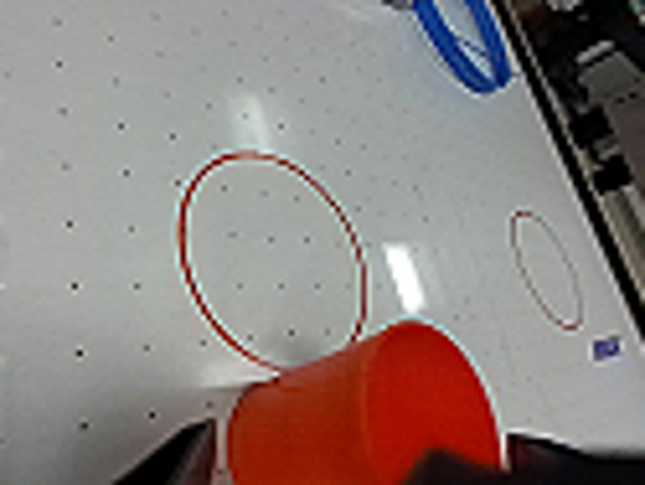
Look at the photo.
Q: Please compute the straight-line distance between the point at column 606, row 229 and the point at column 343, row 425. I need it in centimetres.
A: About 60.0 centimeters
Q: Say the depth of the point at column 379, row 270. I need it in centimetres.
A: About 29.7 centimeters
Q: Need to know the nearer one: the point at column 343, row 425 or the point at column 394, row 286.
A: The point at column 343, row 425
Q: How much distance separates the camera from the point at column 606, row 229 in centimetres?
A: About 62.0 centimeters
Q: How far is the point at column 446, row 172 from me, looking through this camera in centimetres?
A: About 40.8 centimeters
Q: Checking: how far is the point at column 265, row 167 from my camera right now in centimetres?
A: About 26.2 centimeters
